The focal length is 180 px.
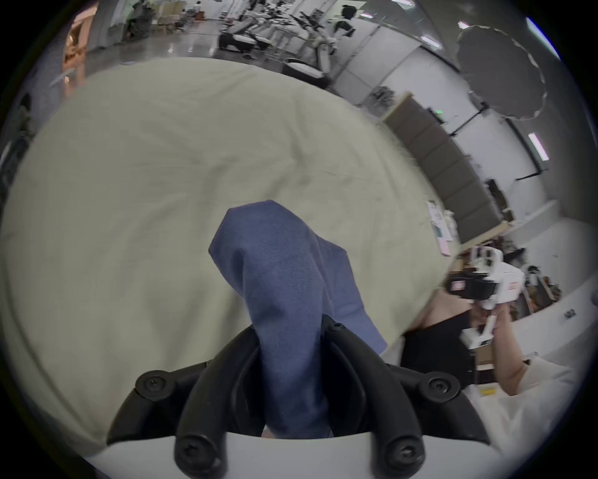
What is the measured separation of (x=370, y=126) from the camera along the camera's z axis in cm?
82.2

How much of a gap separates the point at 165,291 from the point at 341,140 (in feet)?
1.946

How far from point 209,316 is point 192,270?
0.056 meters

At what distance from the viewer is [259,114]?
1.190 feet

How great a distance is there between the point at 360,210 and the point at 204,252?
32.4 centimetres

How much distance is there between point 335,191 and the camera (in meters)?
0.360

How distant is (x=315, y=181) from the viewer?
0.344m

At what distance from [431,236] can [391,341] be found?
513 mm

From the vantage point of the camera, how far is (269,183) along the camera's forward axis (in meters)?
0.283

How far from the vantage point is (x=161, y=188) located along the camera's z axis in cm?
19.0

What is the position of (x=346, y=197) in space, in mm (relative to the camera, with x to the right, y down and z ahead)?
(102, -92, 370)

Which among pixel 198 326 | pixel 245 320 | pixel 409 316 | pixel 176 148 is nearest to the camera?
pixel 198 326

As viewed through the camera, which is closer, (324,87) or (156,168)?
(156,168)

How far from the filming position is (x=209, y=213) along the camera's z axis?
214mm

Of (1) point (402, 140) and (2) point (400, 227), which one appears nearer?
(2) point (400, 227)

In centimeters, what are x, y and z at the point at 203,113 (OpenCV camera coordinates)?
(-20.5, -27.1, 28.0)

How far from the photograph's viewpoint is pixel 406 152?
994 mm

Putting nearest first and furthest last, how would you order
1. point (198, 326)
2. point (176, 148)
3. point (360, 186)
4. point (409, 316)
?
point (198, 326)
point (176, 148)
point (409, 316)
point (360, 186)

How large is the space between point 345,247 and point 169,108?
18.74 inches

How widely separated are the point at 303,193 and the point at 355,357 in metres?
0.283

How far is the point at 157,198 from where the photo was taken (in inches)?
7.22

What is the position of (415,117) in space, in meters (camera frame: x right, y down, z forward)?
(0.861, -0.914, 0.918)

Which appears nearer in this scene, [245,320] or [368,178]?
[245,320]
